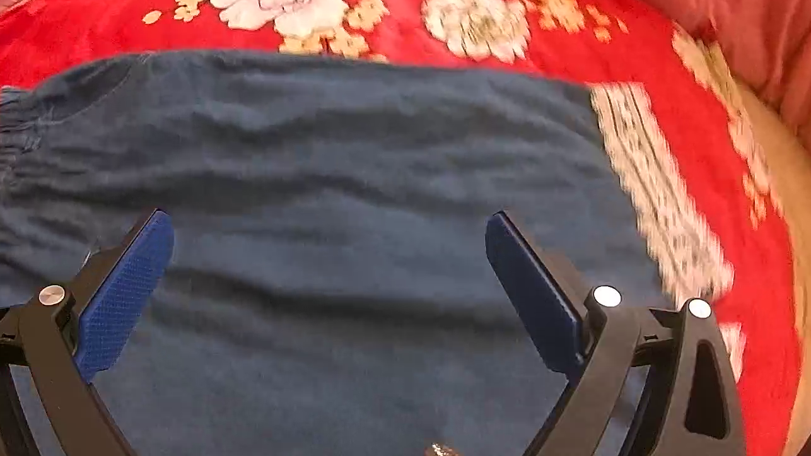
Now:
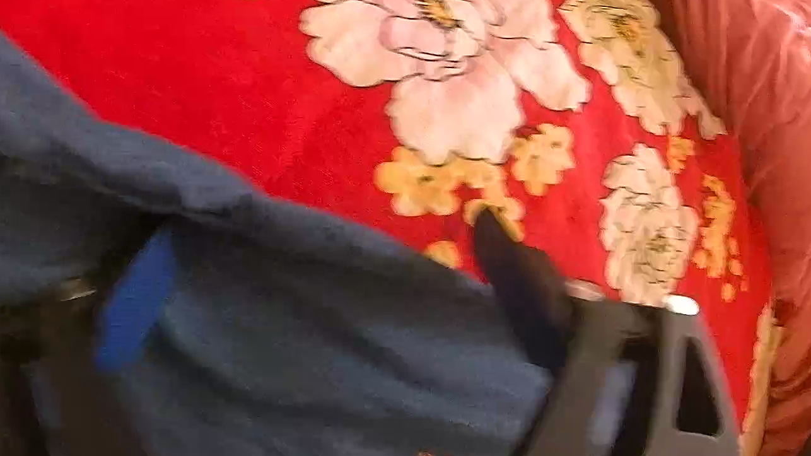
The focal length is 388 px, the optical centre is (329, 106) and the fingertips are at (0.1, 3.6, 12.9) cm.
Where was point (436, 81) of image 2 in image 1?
[294, 11]
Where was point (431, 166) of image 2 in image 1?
[303, 38]
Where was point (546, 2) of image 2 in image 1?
out of view
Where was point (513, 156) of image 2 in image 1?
[346, 18]
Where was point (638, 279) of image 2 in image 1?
[479, 44]
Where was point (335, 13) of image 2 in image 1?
[233, 9]
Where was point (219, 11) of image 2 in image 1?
[180, 30]
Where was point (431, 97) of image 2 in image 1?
[293, 17]
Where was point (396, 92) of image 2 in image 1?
[274, 22]
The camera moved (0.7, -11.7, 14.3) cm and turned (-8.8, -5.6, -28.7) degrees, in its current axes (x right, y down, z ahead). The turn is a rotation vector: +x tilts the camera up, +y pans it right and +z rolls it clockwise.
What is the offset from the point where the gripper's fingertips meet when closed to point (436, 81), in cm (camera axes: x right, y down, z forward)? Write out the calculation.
Match in image 1: (294, 11)
Lens distortion: small
Without the rotation = (294, 11) rotated by (8.8, 5.6, 28.7) degrees = (397, -49)
Shift in y = -49 − 81 = -130 px
Pixels from centre = -49 − 106 = -155 px
Depth = (focal length × move down − pixels from centre × move ahead) / shift = (388 × (-11.7) − (-155) × 14.3) / (-130) = (-4539.6 − (-2216.5)) / (-130) = -2323.1 / (-130) = 17.9 cm
Right of the camera ≈ 5.1 cm
Down from the camera ≈ -1.2 cm
Offset = (right, down, depth) − fingertips = (5.1, -1.2, 17.9) − (0.1, 3.6, 12.9) = (5.0, -4.8, 5.0) cm
Is that point where the fingertips would close? no
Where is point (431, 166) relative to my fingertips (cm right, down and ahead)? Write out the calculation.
Match in image 1: (303, 38)
Lens distortion: small
Without the rotation = (303, 38) rotated by (8.8, 5.6, 28.7) degrees = (392, -18)
Shift in y = -18 − 166 = -184 px
Pixels from centre = -18 − 106 = -124 px
Depth = (focal length × move down − pixels from centre × move ahead) / shift = (388 × (-11.7) − (-124) × 14.3) / (-184) = (-4539.6 − (-1773.2)) / (-184) = -2766.4 / (-184) = 15.0 cm
Right of the camera = (x − centre x) × depth / focal length = (431 − 329) × 15.0 / 388 = 3.9 cm
Down from the camera = (y − centre y) × depth / focal length = (166 − 106) × 15.0 / 388 = 2.3 cm
Offset = (right, down, depth) − fingertips = (3.9, 2.3, 15.0) − (0.1, 3.6, 12.9) = (3.8, -1.3, 2.1) cm
Is that point where the fingertips would close? no
